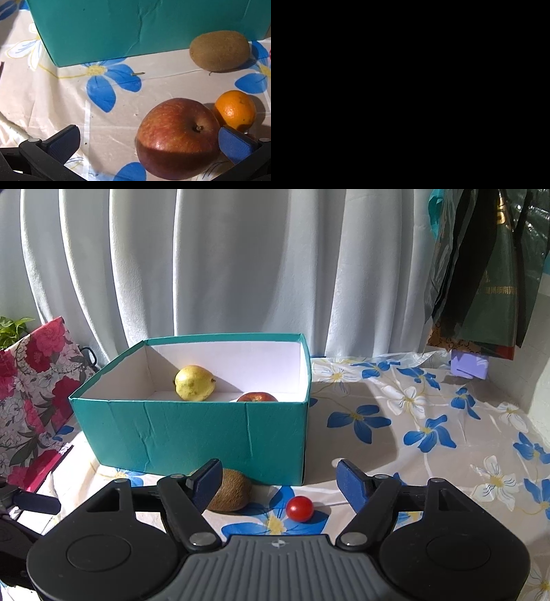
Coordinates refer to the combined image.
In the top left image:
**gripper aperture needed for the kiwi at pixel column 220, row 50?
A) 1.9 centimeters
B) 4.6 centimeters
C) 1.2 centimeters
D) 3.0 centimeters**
B

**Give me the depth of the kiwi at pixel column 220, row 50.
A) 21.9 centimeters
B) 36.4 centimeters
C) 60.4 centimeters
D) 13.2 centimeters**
A

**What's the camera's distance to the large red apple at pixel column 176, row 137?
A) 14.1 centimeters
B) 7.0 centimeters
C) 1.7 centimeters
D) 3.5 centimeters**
A

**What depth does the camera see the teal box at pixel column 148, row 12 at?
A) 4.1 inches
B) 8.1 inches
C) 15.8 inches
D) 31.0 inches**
B

